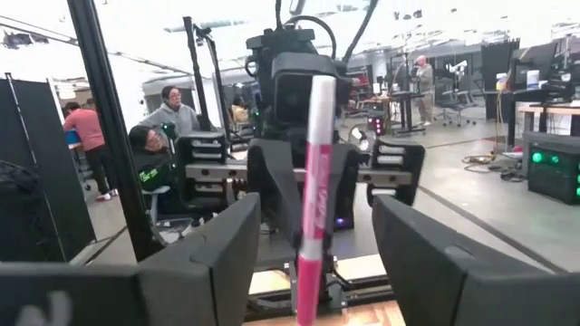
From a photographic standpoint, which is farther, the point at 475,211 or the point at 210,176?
the point at 475,211

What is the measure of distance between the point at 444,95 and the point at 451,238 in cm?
568.6

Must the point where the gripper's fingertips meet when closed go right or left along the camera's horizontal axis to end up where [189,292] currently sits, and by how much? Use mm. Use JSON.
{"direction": "left", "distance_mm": 27}

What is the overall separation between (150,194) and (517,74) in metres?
3.972

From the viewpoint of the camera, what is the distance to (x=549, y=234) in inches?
85.99

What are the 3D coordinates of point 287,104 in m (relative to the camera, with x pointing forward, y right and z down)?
(0.240, 0.000, -0.046)

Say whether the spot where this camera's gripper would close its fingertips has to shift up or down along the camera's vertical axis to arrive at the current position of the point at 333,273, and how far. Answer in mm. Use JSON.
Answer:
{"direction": "down", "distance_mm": 257}

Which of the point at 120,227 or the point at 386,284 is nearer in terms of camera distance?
the point at 386,284

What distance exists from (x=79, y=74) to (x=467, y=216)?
4.609 m

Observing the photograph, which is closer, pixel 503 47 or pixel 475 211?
pixel 475 211

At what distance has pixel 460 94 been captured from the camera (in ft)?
16.346

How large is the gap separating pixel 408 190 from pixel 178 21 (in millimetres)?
4676

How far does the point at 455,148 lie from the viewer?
4.735m

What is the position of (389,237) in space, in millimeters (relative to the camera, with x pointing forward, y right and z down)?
(91, 31, 24)

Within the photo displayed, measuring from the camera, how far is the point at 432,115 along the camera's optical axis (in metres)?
5.015

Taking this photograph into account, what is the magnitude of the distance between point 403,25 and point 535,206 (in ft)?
11.173

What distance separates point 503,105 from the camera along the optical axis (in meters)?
3.608

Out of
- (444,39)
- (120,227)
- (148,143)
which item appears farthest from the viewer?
(444,39)

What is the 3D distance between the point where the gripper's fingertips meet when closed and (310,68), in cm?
15.9

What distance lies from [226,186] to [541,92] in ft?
13.281

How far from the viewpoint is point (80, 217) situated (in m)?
2.878

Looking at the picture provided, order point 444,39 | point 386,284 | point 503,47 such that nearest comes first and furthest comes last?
point 386,284 < point 503,47 < point 444,39

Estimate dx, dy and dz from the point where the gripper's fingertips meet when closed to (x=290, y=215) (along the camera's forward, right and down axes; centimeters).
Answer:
(7.1, -0.9, 1.5)

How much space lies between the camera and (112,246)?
279.2 centimetres

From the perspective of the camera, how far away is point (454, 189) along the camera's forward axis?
321.2 centimetres

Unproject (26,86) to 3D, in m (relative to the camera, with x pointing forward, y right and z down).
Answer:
(2.482, -2.213, -0.631)

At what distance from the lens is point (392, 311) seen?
64.4cm
